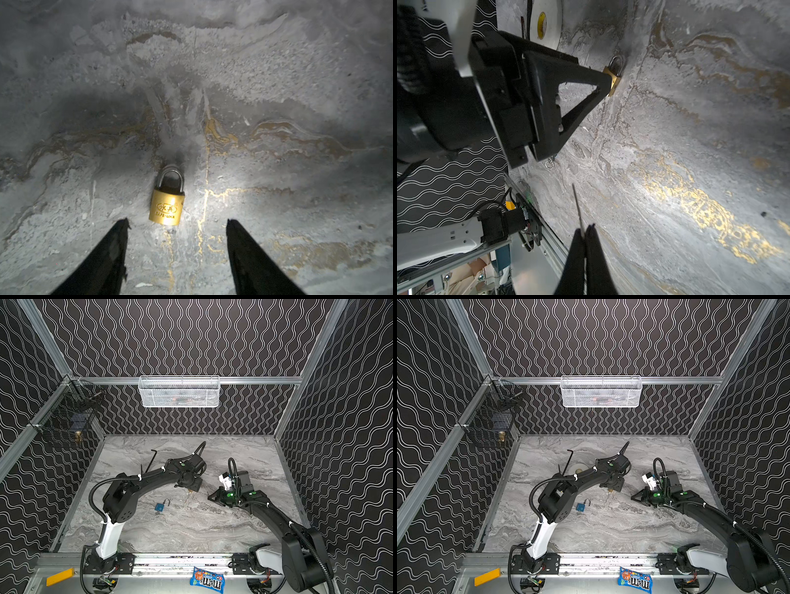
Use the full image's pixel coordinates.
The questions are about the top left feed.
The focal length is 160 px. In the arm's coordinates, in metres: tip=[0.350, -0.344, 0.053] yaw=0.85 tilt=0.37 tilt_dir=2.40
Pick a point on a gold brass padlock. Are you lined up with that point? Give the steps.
Gold brass padlock: at (167, 204)
Where the gripper would land: (177, 206)
Gap right in the picture ≈ -0.008 m
Gap up in the picture ≈ 0.002 m
Picture right, in the arm's axes = (cos(yaw), sin(yaw)) = (cos(0.85), sin(0.85)) = (0.660, 0.751)
Picture up, in the arm's axes = (-sin(yaw), cos(yaw)) = (-0.751, 0.660)
Move = gap right × picture right + gap up × picture up = -0.008 × (0.660, 0.751) + 0.002 × (-0.751, 0.660) = (-0.007, -0.005) m
Target = tip + move = (0.350, -0.344) + (-0.007, -0.005) = (0.343, -0.349) m
Length of the move = √((-0.007)² + (-0.005)²) = 0.009 m
Lined up (within 0.02 m)? 0.009 < 0.02, so yes
